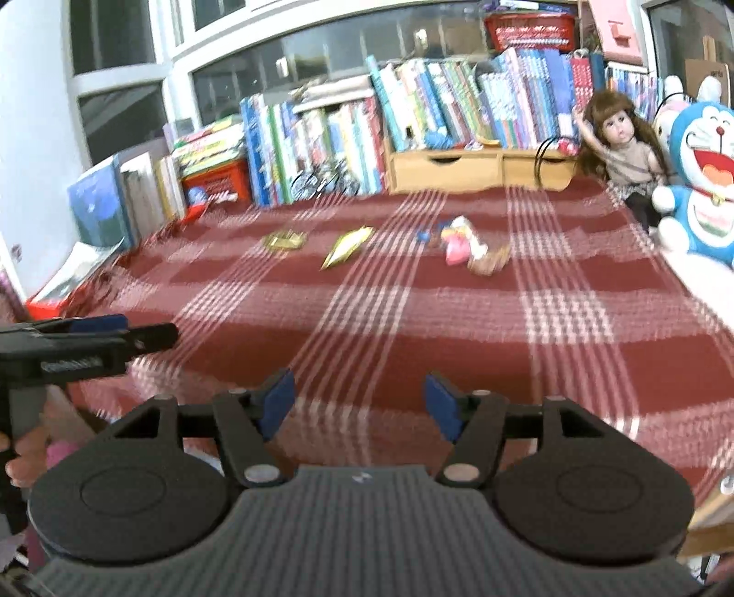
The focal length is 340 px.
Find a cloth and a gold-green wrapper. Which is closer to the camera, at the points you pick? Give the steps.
Cloth: at (587, 316), depth ≈ 27.5 cm
Gold-green wrapper: at (347, 243), depth ≈ 44.8 cm
Comparison: 27.5 < 44.8
Answer: cloth
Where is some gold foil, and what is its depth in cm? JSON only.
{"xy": [284, 239], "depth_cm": 55.4}
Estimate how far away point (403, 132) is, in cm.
73.0
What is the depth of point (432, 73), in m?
0.657
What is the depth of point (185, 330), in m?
0.371
